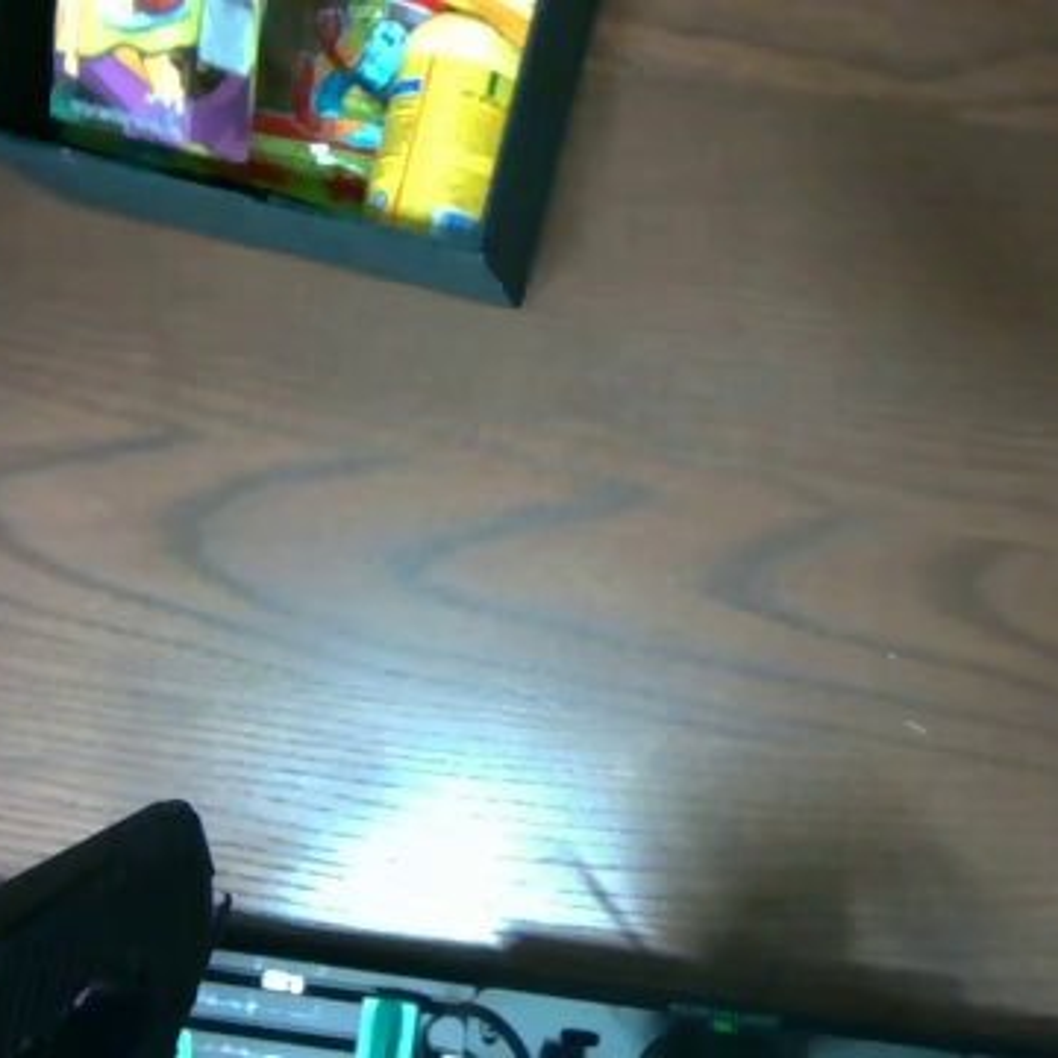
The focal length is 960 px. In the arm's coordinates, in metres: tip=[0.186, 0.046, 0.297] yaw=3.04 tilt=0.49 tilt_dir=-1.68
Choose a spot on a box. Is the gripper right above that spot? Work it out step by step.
Box: pixel (4, 121)
Going straight down, the gripper lands at: (660, 651)
Offset right in the image ≈ -0.256 m
Offset up in the image ≈ 0.208 m
Image right, in the arm's axes = (cos(yaw), sin(yaw)) = (cos(3.04), sin(3.04)) = (-0.995, 0.101)
Image up, in the arm's axes = (-sin(yaw), cos(yaw)) = (-0.101, -0.995)
Move = offset right × image right + offset up × image up = -0.256 × (-0.995, 0.101) + 0.208 × (-0.101, -0.995) = (0.234, -0.233) m
Target = tip + move = (0.186, 0.046) + (0.234, -0.233) = (0.420, -0.187) m
Distance to move = √(0.234² + (-0.233)²) = 0.330 m
Lined up (within 0.02 m)? 0.330 ≥ 0.02, so no
